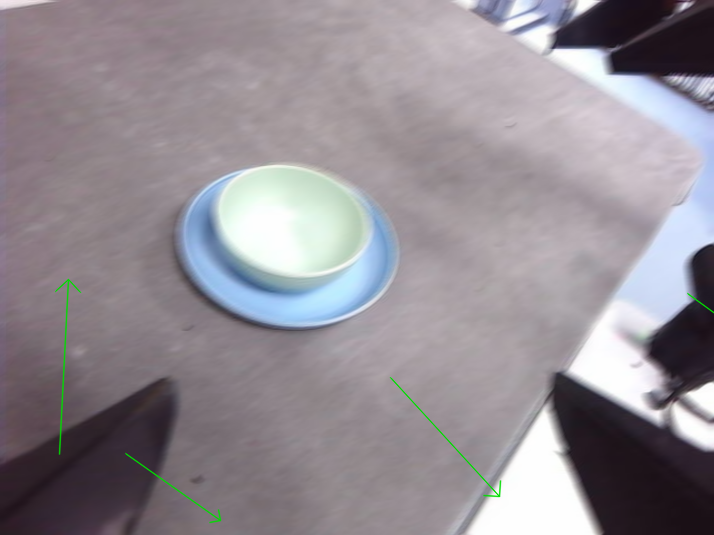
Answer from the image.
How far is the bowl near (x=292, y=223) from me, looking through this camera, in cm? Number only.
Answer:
51.2
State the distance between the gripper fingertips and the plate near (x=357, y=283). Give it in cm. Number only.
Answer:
35.8
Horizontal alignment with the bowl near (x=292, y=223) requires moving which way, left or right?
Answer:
left
